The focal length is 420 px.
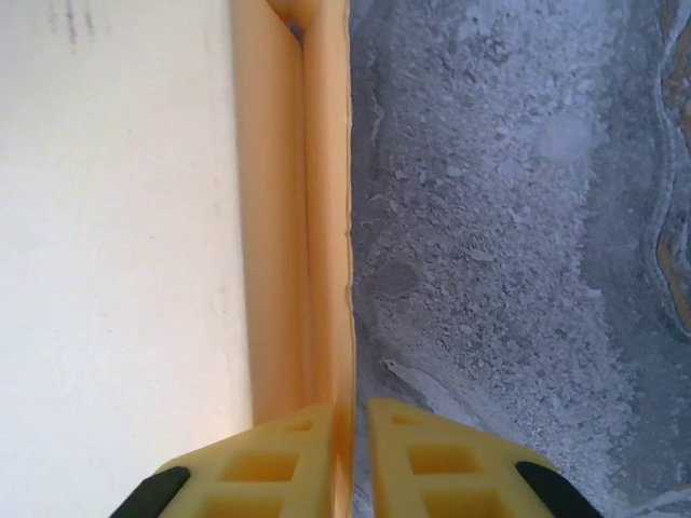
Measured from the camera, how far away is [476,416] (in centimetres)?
11.8

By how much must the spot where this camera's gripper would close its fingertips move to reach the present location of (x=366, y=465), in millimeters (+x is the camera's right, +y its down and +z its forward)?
(5, 27, 35)

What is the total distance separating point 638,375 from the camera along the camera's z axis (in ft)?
0.355

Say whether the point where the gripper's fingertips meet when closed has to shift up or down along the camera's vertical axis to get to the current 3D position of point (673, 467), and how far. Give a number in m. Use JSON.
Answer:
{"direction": "down", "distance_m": 0.020}

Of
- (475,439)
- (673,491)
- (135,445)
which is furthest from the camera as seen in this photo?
(673,491)

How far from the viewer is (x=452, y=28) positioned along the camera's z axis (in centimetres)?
10.2

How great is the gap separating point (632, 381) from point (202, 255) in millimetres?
111

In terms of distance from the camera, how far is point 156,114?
75 millimetres

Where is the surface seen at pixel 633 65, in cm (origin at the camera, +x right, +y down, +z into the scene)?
(6.6, -4.5, 9.6)

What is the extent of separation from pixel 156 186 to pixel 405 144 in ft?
0.202

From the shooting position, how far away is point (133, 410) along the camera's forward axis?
0.293 feet

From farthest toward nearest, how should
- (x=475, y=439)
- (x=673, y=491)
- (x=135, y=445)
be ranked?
(x=673, y=491)
(x=135, y=445)
(x=475, y=439)

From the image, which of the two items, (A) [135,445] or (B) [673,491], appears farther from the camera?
(B) [673,491]

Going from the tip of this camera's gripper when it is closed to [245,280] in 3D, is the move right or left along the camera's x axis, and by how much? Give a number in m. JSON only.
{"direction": "left", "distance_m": 0.020}

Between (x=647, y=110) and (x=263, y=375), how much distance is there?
106 millimetres

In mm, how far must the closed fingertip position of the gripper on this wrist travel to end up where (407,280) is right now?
40

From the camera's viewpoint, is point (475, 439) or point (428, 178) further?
point (428, 178)

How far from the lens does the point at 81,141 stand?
0.256ft

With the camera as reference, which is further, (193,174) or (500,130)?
(500,130)

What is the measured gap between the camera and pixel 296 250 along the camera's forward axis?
9.9 cm

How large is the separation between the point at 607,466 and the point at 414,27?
127mm

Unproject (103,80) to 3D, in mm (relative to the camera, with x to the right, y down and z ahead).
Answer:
(-44, -32, 75)

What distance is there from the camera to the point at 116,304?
0.276 ft

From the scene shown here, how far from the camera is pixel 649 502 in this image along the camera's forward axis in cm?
11.3

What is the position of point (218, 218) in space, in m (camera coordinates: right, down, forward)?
(-0.024, -0.008, 0.077)

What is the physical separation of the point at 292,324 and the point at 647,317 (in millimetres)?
89
